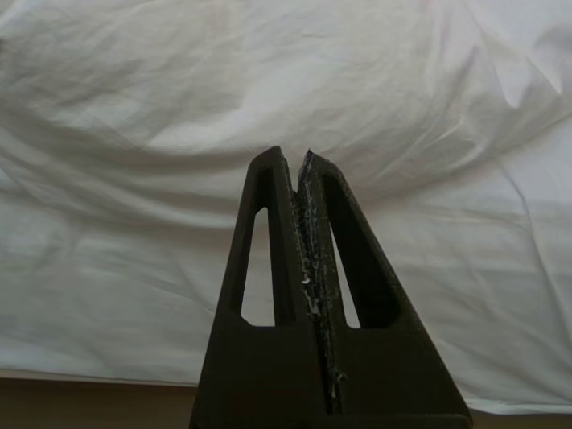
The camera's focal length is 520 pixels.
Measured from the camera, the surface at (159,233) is 41.0 cm away.
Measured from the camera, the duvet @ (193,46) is 28.1 cm away.
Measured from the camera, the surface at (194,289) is 43.7 cm away.
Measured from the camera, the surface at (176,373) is 50.9 cm away.
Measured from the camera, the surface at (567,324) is 44.7 cm away.
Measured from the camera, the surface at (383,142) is 33.0 cm away.
